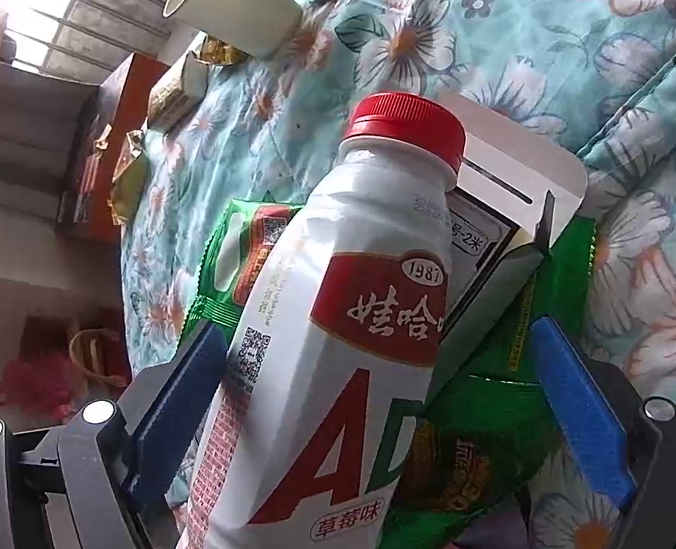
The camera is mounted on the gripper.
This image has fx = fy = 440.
### Say whether the spot at x=271, y=391 sits closer to the lens than the spot at x=135, y=92 does.
yes

### I want to know how far the spot at x=532, y=189 is from the camera. A rough figure will do.
141 millimeters

### Figure out whether the spot at x=122, y=438 or the spot at x=674, y=7 is nearer the camera.
the spot at x=122, y=438

